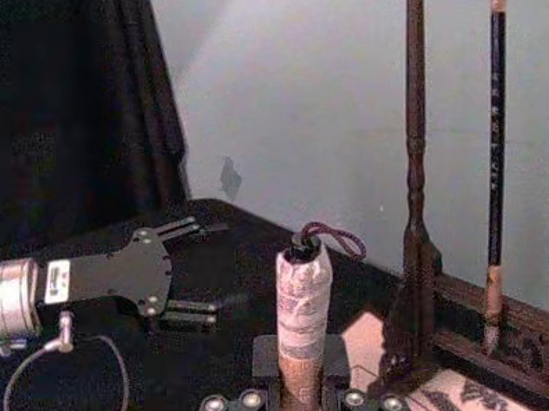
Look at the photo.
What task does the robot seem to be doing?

Handling a calligraphy brush

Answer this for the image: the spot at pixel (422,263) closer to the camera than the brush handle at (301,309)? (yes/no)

no

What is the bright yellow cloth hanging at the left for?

The cloth hanging at the left is black, not yellow, and its purpose isn't clear from the photo.

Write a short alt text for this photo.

Robot grippers near a dark wooden brush stand

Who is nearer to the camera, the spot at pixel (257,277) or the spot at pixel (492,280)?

spot at pixel (492,280)

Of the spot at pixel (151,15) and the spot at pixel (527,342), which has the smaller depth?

spot at pixel (527,342)

